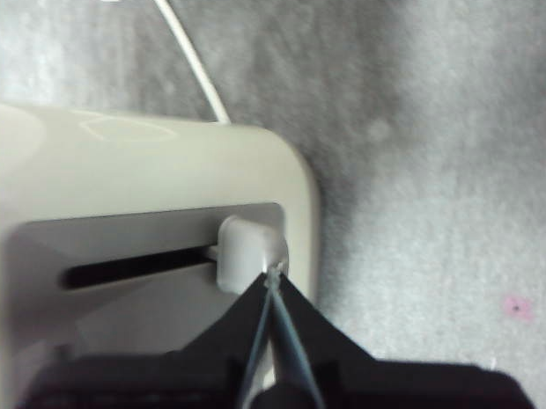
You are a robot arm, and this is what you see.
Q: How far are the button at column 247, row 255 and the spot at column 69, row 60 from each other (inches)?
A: ~17.4 inches
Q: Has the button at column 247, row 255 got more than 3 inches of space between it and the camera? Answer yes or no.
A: Yes.
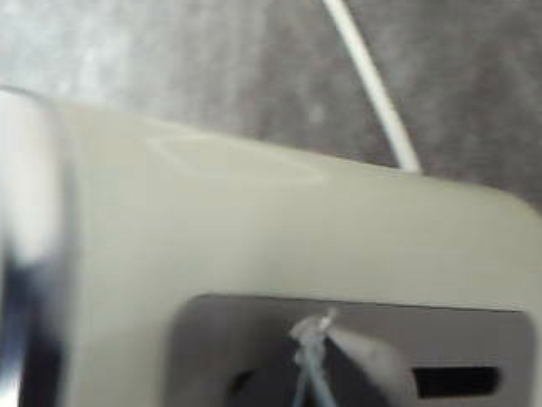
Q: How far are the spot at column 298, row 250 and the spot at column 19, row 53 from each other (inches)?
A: ~27.7 inches
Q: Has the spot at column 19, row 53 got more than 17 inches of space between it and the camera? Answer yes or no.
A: Yes.
